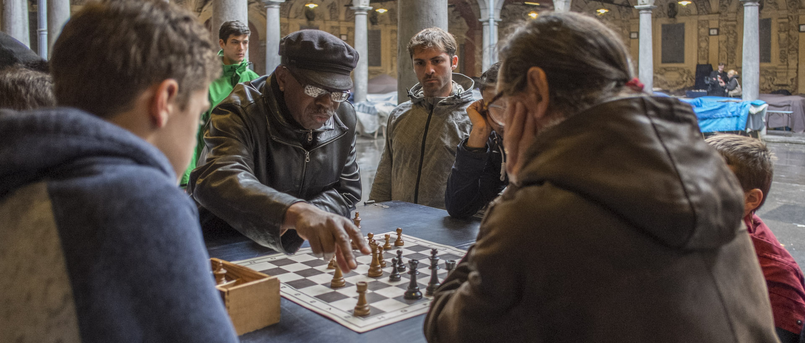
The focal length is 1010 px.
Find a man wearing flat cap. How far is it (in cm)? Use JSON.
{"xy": [286, 153], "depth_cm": 304.2}
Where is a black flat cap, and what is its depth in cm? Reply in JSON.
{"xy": [319, 58], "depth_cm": 287.6}
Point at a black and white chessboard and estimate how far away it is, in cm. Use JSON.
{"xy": [343, 299], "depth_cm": 238.0}
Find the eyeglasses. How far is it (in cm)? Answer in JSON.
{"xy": [323, 92], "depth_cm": 289.9}
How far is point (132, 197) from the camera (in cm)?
159.9
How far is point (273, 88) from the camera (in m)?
3.03
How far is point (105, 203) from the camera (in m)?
1.59
